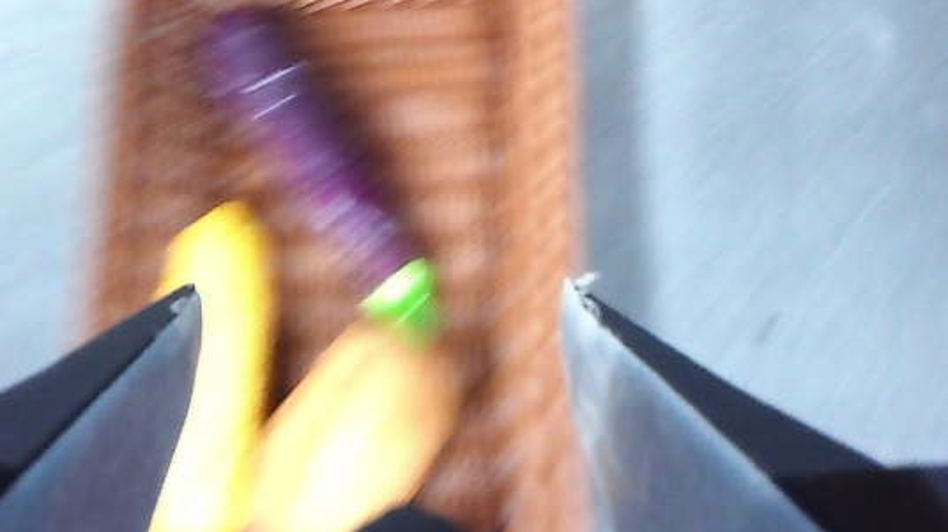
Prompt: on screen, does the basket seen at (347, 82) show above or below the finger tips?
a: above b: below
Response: a

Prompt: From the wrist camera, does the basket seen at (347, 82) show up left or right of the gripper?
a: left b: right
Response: a

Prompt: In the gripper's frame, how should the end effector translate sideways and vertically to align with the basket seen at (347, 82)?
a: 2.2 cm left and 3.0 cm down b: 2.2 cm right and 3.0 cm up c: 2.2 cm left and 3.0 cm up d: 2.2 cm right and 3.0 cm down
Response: a

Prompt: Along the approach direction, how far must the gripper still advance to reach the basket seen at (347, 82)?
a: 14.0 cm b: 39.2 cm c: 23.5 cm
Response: c

